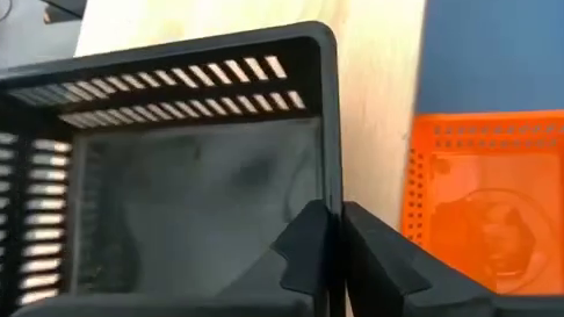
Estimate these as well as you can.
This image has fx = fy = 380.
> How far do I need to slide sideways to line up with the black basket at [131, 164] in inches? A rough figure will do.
3 inches to the left
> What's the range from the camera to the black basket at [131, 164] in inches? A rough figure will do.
7 inches
